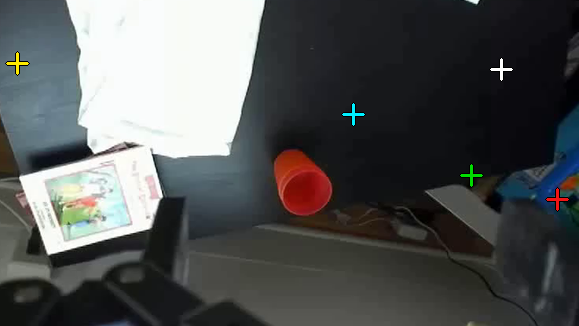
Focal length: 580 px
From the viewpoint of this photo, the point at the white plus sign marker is 97 centimeters away.
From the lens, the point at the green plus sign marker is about 106 centimeters away.
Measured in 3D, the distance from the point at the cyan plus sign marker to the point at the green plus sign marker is 27 centimeters.
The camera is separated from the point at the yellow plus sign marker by 78 centimeters.
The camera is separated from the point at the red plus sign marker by 117 centimeters.
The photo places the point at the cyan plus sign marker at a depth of 95 centimeters.
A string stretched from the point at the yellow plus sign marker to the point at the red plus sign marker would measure 100 centimeters.
